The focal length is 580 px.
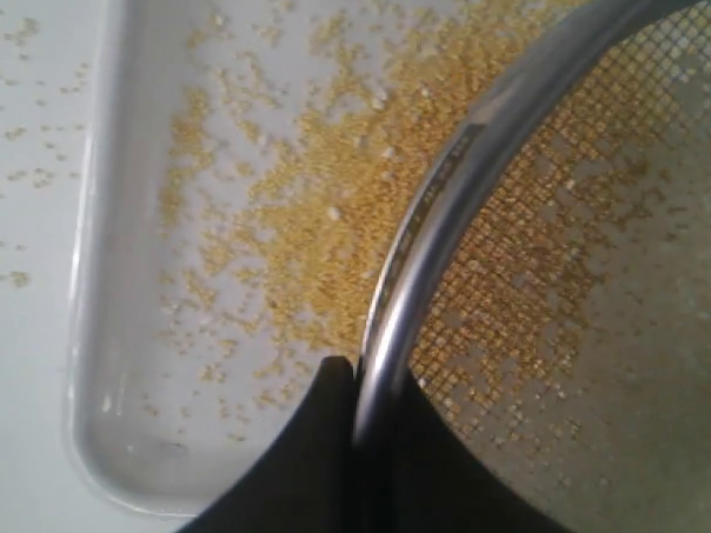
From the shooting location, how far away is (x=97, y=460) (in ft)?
0.563

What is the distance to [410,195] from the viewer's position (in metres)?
0.173

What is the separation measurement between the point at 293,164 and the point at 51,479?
11.9 cm

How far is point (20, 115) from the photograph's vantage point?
0.155 meters

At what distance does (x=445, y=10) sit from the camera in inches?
6.45

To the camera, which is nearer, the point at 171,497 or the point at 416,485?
the point at 416,485

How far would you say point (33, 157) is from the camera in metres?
0.157

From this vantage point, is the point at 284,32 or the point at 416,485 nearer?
the point at 416,485

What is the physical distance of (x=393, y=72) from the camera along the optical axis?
0.165 meters

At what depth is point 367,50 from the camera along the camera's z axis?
0.534 ft

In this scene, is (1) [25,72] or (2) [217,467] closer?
(1) [25,72]

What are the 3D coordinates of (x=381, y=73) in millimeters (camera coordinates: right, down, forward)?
(8, -55, 165)

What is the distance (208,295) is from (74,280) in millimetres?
37

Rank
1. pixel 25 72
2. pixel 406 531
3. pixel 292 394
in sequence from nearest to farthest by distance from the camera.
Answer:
pixel 406 531, pixel 25 72, pixel 292 394

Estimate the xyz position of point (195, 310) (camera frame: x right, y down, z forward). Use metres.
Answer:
(-0.047, 0.013, 0.172)

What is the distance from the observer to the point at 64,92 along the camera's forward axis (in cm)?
15.5

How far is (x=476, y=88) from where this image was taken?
0.557 ft

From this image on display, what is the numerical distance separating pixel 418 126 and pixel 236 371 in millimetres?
92

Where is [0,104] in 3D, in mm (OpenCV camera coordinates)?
(-94, -43, 153)

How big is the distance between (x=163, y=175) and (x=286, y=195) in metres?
0.035

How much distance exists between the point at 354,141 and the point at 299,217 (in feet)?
0.090

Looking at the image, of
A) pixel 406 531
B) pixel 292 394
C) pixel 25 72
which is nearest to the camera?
pixel 406 531

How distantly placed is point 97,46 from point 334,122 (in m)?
0.066
